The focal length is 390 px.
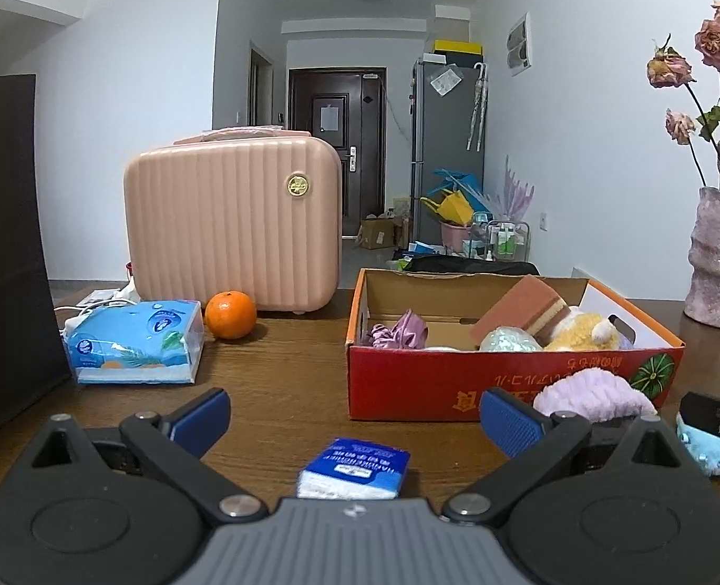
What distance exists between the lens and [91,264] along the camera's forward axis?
2.74 metres

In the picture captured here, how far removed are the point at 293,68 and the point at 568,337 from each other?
4.80 m

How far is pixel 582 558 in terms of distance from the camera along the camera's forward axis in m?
0.04

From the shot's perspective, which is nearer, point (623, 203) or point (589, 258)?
point (623, 203)

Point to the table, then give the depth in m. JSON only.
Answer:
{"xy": [275, 364], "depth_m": 0.406}

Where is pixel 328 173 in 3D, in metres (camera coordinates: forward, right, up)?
(0.467, -0.038, 0.146)

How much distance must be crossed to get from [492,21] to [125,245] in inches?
130.20

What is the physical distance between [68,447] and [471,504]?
0.303 feet

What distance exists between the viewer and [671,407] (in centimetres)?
30.0

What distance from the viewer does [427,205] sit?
2.82m

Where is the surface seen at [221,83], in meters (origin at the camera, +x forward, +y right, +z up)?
(2.459, -1.009, 1.532)

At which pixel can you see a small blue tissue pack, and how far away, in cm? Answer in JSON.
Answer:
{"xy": [354, 469], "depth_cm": 20.2}

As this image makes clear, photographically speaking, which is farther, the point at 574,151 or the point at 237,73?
the point at 237,73

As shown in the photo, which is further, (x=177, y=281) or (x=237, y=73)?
(x=237, y=73)

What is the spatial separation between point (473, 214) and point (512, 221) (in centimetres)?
24.6

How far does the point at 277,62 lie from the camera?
3.76m

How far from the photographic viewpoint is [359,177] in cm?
464.3

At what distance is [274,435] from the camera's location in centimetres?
29.4

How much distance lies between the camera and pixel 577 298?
49.8 centimetres
